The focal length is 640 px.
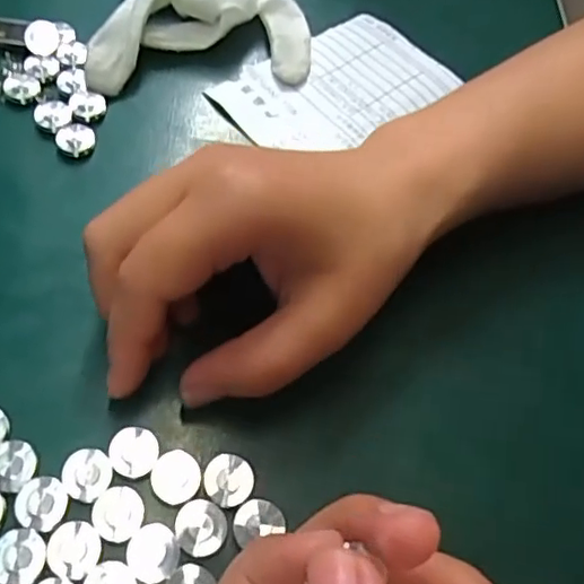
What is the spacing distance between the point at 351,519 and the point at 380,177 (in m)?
0.104

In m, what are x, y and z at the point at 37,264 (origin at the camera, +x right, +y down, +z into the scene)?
(-0.097, -0.010, 0.235)

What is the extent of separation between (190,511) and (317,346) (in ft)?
0.206

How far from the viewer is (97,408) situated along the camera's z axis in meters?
0.209

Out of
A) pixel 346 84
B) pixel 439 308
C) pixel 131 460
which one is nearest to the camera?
pixel 131 460

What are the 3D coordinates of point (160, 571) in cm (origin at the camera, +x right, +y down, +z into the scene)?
(-3.8, 8.0, 18.7)

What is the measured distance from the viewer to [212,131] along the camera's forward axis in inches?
10.90

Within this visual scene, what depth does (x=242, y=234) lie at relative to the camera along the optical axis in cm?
18.2

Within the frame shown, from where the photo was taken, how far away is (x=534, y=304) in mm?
250

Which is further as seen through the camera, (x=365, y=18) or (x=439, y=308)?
(x=365, y=18)

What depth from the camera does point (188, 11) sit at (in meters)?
0.290

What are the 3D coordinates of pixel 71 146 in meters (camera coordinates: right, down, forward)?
(-0.093, -0.062, 0.261)

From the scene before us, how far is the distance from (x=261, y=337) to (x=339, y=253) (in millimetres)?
35

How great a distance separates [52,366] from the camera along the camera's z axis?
0.214 m

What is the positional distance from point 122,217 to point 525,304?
0.151m

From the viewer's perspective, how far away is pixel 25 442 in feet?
0.653

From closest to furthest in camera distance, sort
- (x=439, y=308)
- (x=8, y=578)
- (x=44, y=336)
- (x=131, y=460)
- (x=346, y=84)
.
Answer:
(x=8, y=578), (x=131, y=460), (x=44, y=336), (x=439, y=308), (x=346, y=84)

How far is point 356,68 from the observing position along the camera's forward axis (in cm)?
30.7

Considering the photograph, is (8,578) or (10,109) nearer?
(8,578)

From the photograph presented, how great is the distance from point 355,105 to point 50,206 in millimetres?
144

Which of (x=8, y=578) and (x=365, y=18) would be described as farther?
(x=365, y=18)

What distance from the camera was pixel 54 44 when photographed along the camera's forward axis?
0.281m
